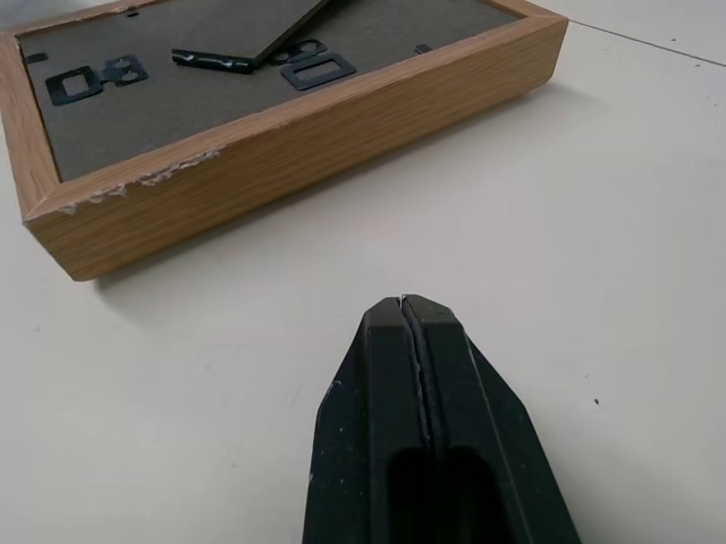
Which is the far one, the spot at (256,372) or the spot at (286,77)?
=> The spot at (286,77)
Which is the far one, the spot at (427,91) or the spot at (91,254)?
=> The spot at (427,91)
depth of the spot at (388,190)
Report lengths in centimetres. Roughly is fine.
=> 14 cm
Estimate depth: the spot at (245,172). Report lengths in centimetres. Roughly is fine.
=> 12 cm
